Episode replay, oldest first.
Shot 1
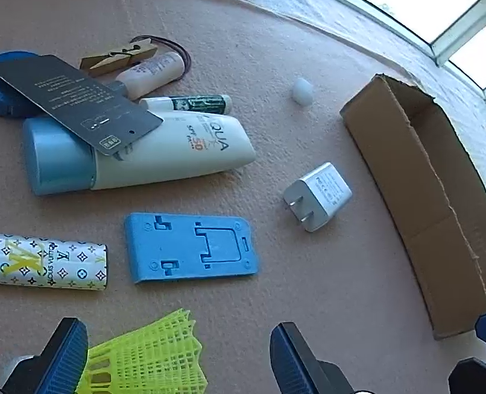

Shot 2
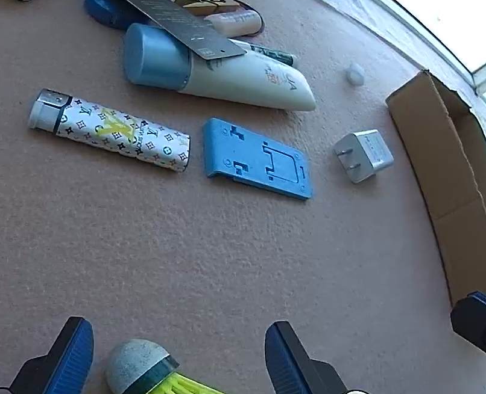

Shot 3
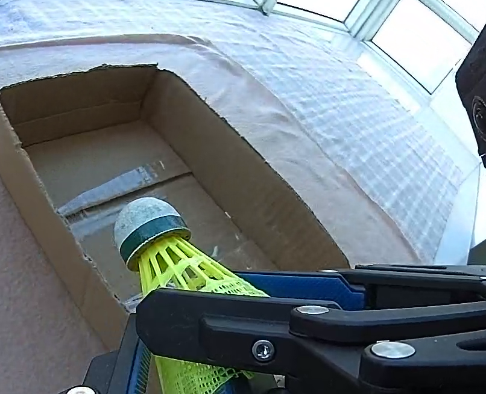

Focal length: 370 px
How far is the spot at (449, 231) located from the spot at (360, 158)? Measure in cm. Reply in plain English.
Straight-line distance, the spot at (449, 231) to the spot at (360, 158): 23.3 cm.
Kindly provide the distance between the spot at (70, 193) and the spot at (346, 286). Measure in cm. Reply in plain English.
The spot at (70, 193) and the spot at (346, 286) are 21.5 cm apart.
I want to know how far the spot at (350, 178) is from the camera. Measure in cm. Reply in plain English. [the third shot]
The spot at (350, 178) lies at roughly 50.1 cm from the camera.
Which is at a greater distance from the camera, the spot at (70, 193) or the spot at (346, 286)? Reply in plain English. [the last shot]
When the spot at (70, 193) and the spot at (346, 286) are compared by camera distance, the farther is the spot at (70, 193).
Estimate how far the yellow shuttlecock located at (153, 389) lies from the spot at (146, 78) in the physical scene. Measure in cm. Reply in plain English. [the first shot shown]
A straight line from the spot at (146, 78) to the yellow shuttlecock located at (153, 389) would be 18.5 cm long.
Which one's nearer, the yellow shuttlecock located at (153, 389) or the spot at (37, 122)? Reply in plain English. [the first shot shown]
In the comparison between the yellow shuttlecock located at (153, 389) and the spot at (37, 122), the closer to the camera is the yellow shuttlecock located at (153, 389).
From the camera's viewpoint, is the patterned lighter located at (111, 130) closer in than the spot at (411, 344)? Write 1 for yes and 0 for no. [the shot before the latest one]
1
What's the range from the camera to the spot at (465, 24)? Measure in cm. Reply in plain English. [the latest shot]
The spot at (465, 24) sits 123.7 cm from the camera.
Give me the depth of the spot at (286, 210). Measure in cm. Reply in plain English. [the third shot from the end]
The distance between the lens and the spot at (286, 210) is 26.0 cm.
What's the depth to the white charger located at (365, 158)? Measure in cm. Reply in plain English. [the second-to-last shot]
From the lens, the white charger located at (365, 158) is about 27.1 cm away.
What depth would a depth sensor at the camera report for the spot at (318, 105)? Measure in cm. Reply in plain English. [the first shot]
From the look of it, the spot at (318, 105) is 36.7 cm from the camera.
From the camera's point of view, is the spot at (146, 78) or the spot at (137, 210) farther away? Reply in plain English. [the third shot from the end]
Measured from the camera, the farther of the spot at (137, 210) and the spot at (146, 78) is the spot at (146, 78).
